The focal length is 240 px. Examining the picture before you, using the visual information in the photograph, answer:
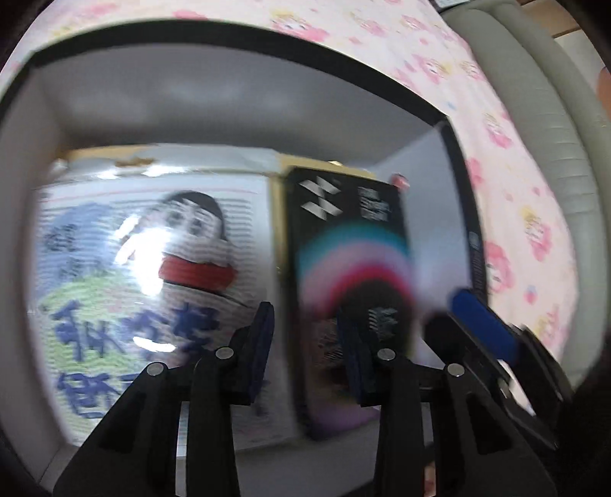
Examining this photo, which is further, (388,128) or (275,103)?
(388,128)

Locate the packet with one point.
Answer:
[133,268]

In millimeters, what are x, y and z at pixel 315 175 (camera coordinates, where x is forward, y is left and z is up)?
(146, -6, 46)

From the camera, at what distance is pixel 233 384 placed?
0.215 ft

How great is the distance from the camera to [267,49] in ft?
0.25

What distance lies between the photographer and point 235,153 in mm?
140

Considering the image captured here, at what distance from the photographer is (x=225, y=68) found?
0.08 m

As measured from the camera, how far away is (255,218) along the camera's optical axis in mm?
135

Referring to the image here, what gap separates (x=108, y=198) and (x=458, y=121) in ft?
1.50

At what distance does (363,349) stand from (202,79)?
0.14 metres

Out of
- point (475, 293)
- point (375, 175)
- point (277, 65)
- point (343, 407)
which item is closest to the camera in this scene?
point (277, 65)

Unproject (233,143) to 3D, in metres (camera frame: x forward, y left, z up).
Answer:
(0.141, 0.048, 0.070)

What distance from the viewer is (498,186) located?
0.899 ft

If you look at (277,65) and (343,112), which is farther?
(343,112)

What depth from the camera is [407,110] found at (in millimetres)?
118

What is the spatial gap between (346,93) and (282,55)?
42 millimetres

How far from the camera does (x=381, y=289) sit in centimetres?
14.3

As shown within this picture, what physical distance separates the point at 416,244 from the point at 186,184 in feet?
0.50

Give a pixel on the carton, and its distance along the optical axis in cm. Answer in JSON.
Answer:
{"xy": [344, 237], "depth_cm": 14.3}
